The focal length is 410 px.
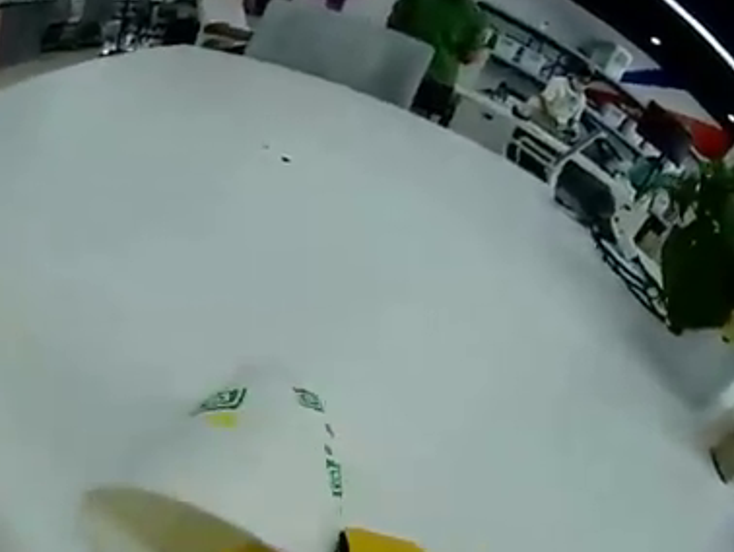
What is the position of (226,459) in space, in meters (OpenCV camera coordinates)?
(-0.032, 0.042, 0.082)

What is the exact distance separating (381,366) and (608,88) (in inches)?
216.23

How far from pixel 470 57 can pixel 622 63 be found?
11.857 ft

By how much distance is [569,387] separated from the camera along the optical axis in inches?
11.84

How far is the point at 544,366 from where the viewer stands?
309 millimetres

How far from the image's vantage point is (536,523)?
0.612 feet

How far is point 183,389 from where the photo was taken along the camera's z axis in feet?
0.573

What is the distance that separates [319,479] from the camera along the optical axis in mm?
95

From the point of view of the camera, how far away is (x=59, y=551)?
0.303ft

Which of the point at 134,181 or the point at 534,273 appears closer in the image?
the point at 134,181

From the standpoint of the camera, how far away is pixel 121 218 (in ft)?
0.830

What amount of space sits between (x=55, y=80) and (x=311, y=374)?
0.641m

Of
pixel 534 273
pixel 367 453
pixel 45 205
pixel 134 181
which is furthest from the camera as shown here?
pixel 534 273

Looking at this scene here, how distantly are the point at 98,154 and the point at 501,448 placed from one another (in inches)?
16.27

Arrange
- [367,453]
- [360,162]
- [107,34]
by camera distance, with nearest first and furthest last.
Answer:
[367,453] → [360,162] → [107,34]

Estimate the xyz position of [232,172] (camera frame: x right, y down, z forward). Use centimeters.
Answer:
(-12.5, -10.2, 36.3)

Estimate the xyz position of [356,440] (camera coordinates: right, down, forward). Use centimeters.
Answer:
(-0.4, 8.2, 19.1)

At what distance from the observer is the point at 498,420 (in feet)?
0.788

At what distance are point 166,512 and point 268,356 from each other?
0.134 meters

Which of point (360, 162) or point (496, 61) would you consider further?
point (496, 61)

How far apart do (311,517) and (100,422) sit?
122 millimetres

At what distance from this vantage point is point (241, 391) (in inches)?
4.70

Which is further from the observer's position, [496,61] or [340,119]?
[496,61]
